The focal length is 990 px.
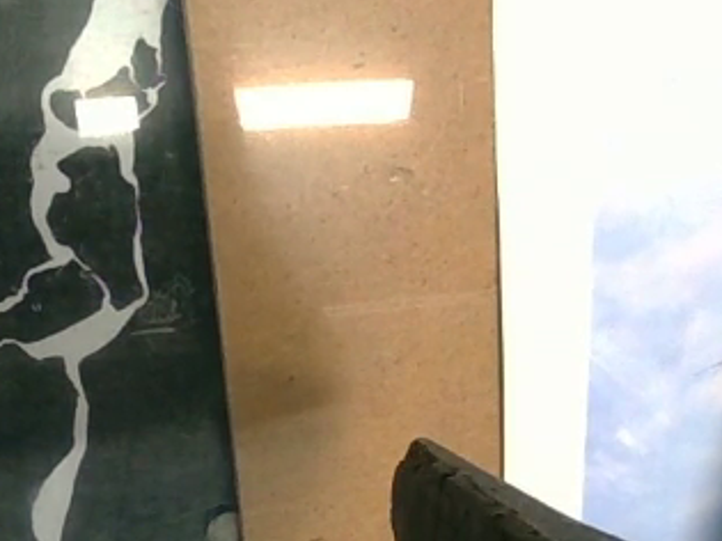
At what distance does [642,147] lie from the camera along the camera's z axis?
170mm

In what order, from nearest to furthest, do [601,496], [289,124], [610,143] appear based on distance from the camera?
[289,124] < [610,143] < [601,496]

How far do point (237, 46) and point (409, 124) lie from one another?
3.0cm

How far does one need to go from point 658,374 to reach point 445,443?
0.133 feet

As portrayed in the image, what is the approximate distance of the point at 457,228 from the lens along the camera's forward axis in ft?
0.54

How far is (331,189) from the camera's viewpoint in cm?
15.2

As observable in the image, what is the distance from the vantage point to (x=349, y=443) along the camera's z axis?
0.17 m

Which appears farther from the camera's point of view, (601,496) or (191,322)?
(601,496)

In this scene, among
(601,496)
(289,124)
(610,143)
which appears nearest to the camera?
(289,124)

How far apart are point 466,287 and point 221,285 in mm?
42

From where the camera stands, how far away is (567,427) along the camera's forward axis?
19.3 cm

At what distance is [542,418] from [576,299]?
0.081 ft

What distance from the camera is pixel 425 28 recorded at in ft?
0.48

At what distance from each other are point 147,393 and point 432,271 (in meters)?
0.05

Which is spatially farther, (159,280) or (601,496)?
(601,496)

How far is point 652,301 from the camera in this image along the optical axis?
186 mm

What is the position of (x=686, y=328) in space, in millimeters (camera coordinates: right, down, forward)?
(56, 11, 192)

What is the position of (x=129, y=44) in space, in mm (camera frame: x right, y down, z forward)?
(-31, -30, 131)

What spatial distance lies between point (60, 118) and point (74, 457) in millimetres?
58

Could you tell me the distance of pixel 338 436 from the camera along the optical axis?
0.17m

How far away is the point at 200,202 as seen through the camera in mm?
146

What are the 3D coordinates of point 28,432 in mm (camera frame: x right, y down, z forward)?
(-53, 26, 151)
